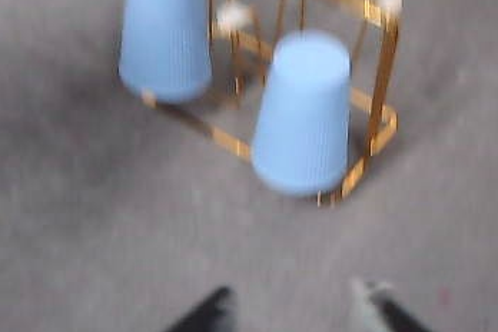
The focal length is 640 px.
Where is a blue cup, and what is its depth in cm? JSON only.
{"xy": [166, 63], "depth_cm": 53.0}
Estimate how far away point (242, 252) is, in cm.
52.9
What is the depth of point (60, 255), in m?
0.514
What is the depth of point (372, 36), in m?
0.695
